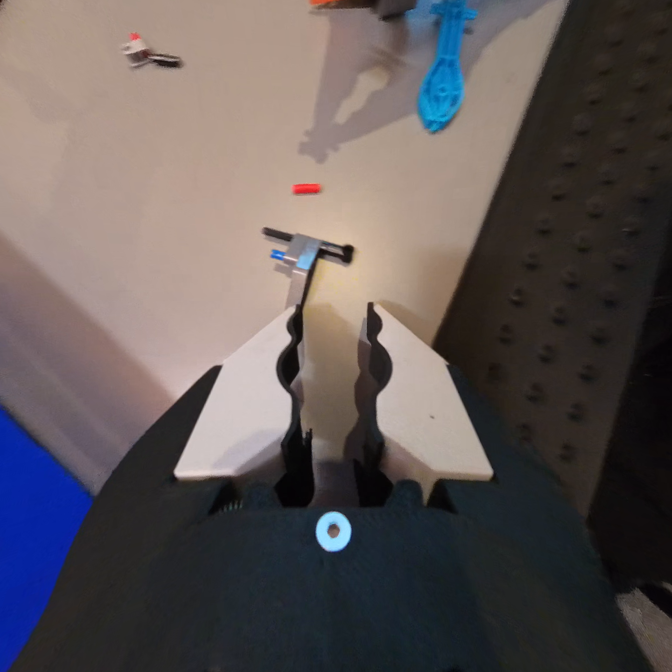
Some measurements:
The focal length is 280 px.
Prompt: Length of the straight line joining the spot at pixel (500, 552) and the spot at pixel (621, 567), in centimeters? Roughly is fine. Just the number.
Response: 29

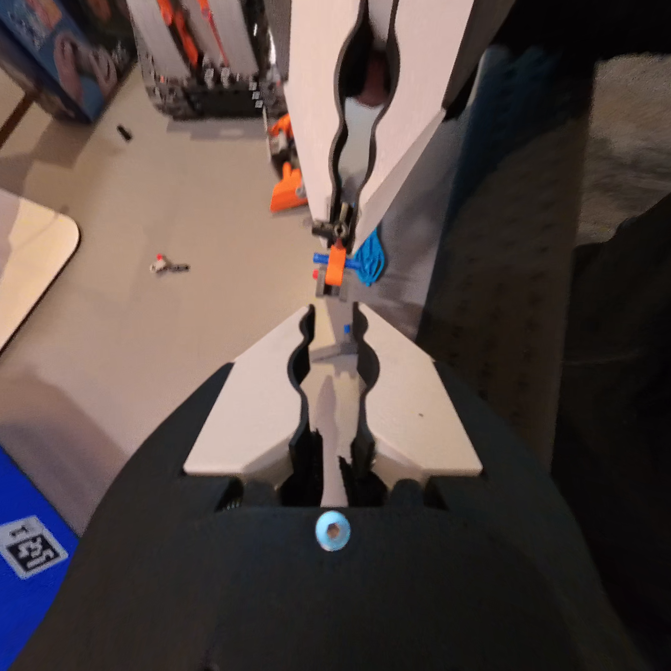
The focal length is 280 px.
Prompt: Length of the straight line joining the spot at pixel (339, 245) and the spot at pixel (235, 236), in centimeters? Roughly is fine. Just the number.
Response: 18

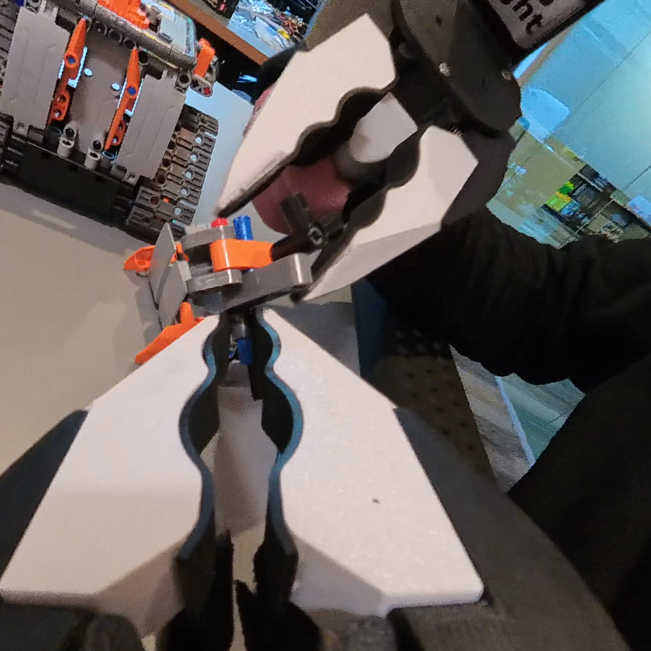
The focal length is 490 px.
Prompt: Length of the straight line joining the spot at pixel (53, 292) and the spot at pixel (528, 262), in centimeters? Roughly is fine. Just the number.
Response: 36

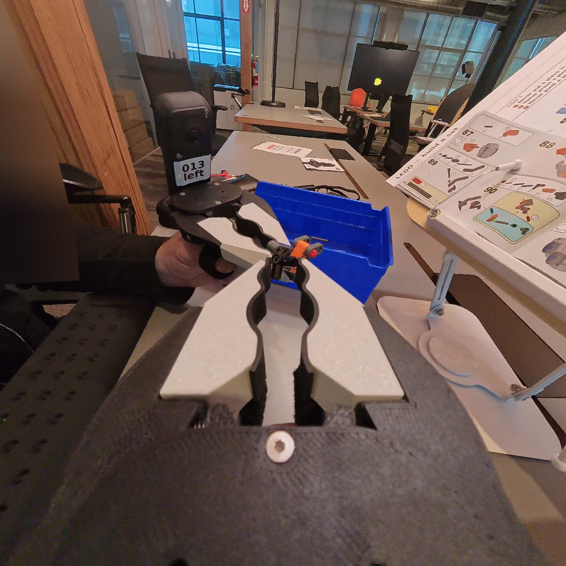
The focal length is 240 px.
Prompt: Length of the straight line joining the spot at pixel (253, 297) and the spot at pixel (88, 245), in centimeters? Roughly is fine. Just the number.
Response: 34

